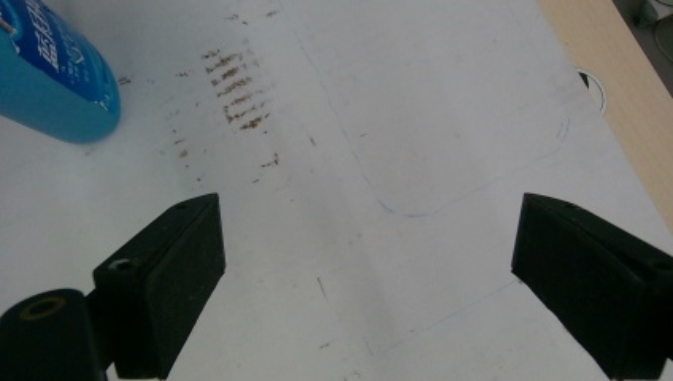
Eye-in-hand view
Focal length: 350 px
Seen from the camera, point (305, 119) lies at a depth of 265 mm.
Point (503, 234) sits 261 mm from the camera.
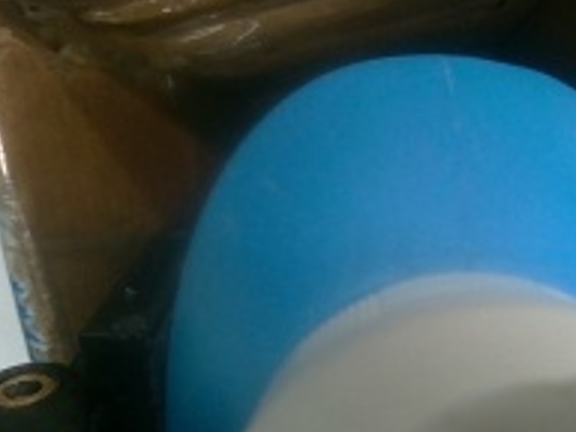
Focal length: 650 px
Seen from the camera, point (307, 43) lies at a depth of 162 mm.
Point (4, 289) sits 279 mm from the camera.
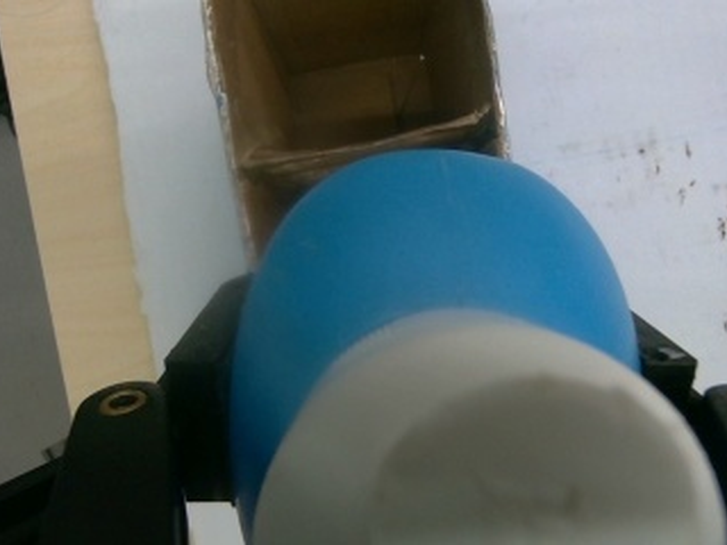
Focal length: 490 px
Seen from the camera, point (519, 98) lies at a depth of 347 mm.
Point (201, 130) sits 361 mm from the camera.
